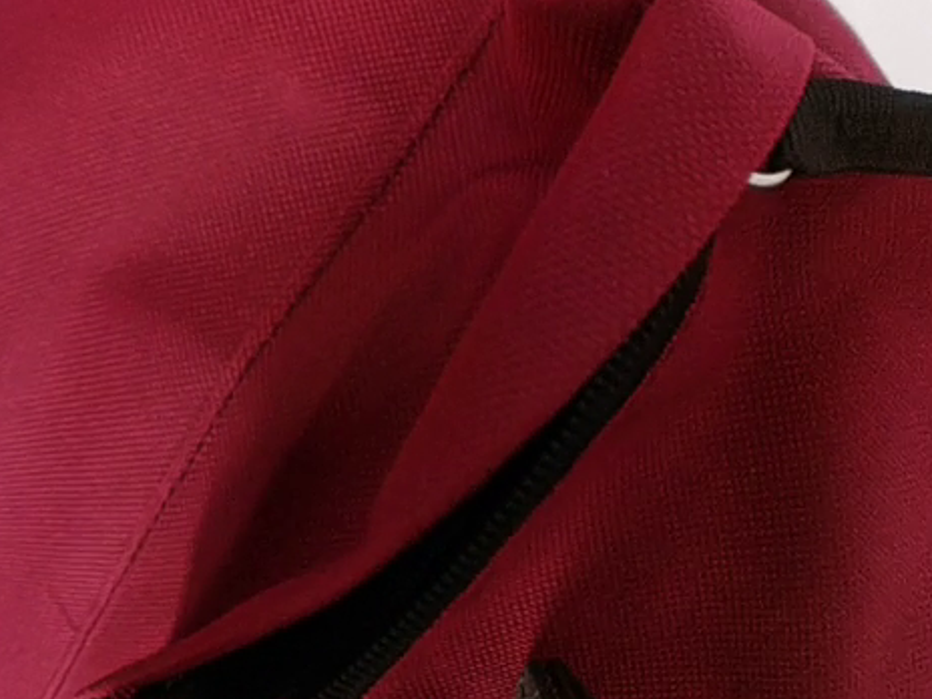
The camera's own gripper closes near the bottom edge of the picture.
Find the offset of the red fabric seen at (139,223) from the fingertip point, expressed in the gripper frame. Give it in cm. Round it. 4 centimetres left, 6 centimetres up, 5 centimetres forward
